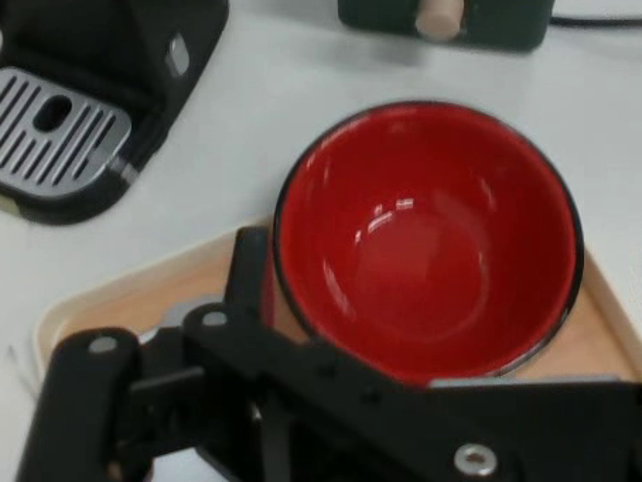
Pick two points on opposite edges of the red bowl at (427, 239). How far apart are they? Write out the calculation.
True size ≈ 15.2 cm
Edge pixels: (293, 168), (566, 313)
Size in the image = √((566 - 293)² + (313 - 168)²) = 309 px
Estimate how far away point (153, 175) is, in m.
0.525
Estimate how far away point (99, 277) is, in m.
0.494
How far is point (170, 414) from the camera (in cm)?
13.1
